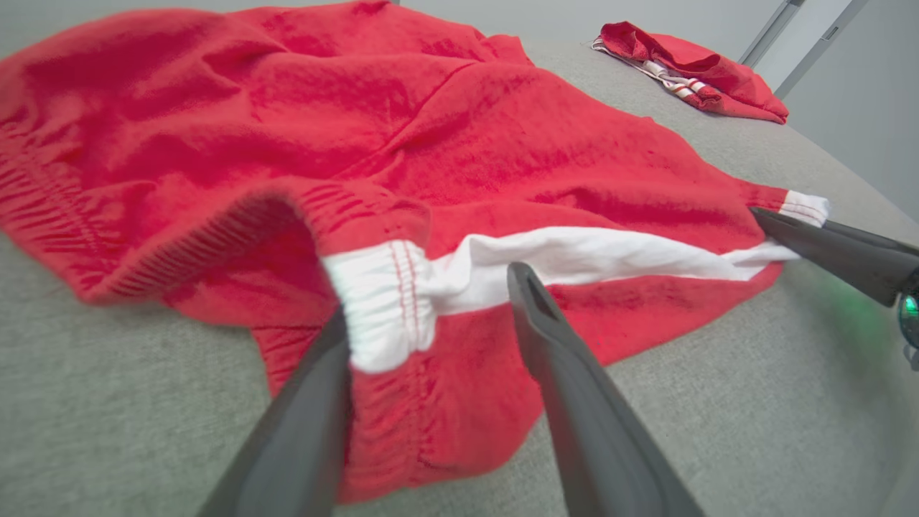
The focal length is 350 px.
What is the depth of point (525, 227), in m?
0.12
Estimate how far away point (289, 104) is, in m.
0.14
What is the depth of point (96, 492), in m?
0.08
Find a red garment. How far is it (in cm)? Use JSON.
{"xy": [709, 81], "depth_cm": 35.4}
